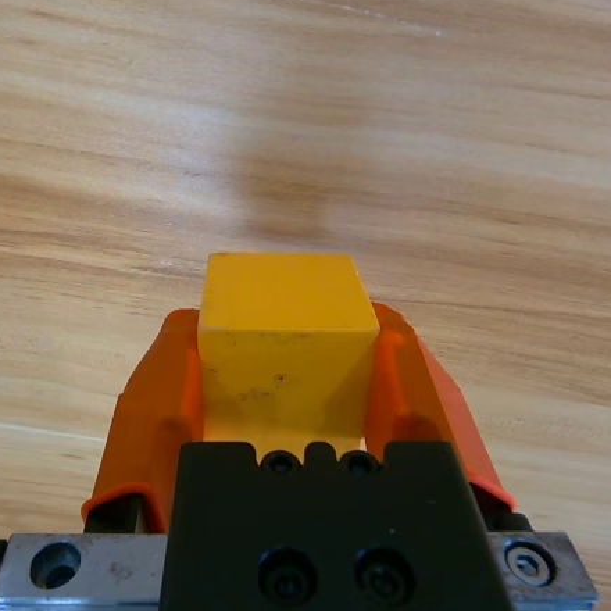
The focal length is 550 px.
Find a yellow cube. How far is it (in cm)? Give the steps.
Pixel: (288, 333)
Endpoints: (200, 355), (372, 355)
Size in the image = 372 - 200 = 172 px
Actual size ≈ 3.9 cm
Depth = focal length · actual size / size in the image = 550 · 3.9 / 172 = 12.5 cm
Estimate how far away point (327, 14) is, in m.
0.170
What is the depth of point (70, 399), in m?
0.252
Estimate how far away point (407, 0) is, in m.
0.167
